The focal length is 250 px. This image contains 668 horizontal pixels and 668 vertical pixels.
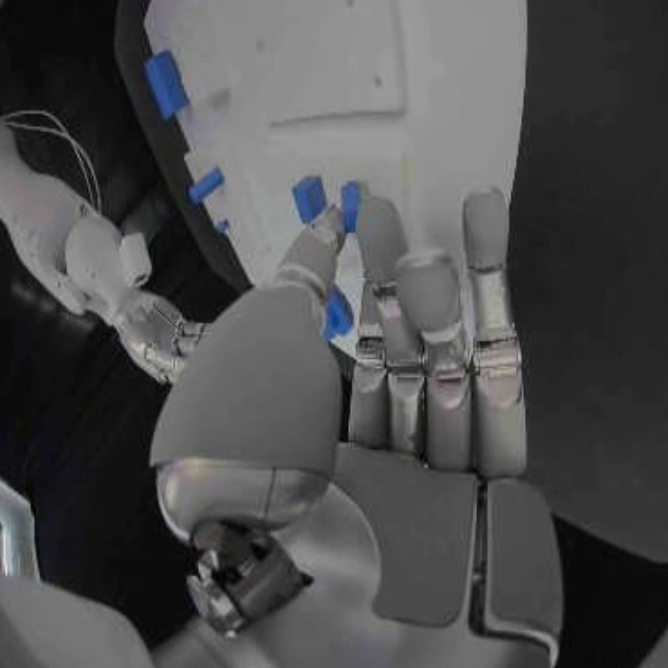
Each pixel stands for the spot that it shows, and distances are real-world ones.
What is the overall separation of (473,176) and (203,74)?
206mm

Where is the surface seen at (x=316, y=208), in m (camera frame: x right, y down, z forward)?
(-0.011, -0.062, 0.142)

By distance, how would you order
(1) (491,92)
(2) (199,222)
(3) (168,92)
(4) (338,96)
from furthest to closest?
(2) (199,222) > (3) (168,92) > (4) (338,96) > (1) (491,92)

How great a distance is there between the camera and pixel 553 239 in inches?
3.00

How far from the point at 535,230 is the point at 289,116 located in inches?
5.59

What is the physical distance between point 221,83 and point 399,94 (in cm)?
15.3

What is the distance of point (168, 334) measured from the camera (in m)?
0.288

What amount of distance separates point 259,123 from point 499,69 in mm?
161

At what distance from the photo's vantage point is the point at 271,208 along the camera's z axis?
0.690 ft

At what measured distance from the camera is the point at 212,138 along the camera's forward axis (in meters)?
0.207

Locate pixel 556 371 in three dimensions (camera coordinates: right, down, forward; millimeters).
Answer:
(139, 22, 113)

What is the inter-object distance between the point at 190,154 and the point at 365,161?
0.293m

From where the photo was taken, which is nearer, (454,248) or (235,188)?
(454,248)

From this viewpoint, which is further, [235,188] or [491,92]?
[235,188]

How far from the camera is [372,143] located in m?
0.105

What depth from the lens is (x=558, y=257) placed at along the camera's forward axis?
7.8 cm

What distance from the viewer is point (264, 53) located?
0.101m

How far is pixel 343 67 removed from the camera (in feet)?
0.272

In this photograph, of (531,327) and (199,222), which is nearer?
(531,327)

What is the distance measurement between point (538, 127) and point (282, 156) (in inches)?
6.20

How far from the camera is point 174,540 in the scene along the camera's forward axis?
59.1cm

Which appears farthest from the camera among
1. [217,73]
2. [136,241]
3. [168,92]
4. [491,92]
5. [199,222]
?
[199,222]

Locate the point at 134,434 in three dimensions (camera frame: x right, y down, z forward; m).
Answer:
(-0.826, 0.350, 0.799)
